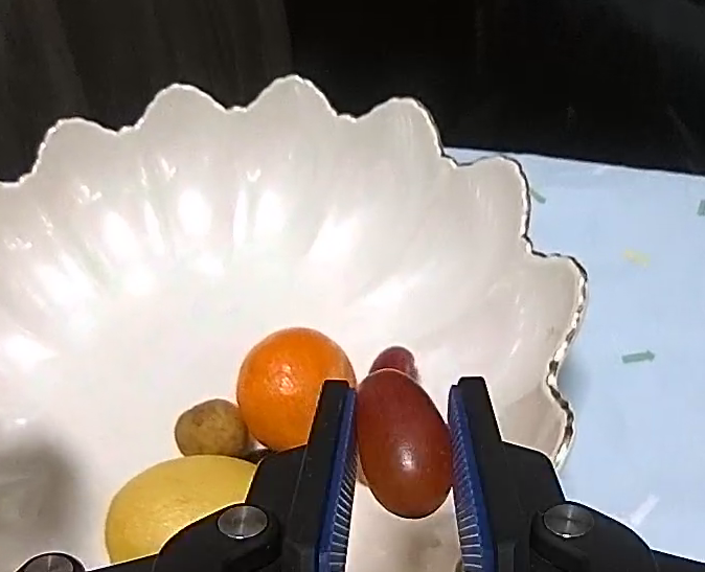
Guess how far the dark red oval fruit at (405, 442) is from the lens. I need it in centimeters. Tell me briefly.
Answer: Depth: 10.9cm.
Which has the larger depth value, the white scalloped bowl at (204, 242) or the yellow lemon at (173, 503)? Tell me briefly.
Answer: Probably the white scalloped bowl.
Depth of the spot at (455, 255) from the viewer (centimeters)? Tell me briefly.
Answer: Maybe 26.2cm.
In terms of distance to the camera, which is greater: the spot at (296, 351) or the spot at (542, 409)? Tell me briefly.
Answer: My answer is the spot at (296, 351).
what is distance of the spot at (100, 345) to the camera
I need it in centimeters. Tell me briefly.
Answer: It's roughly 28.4cm from the lens.
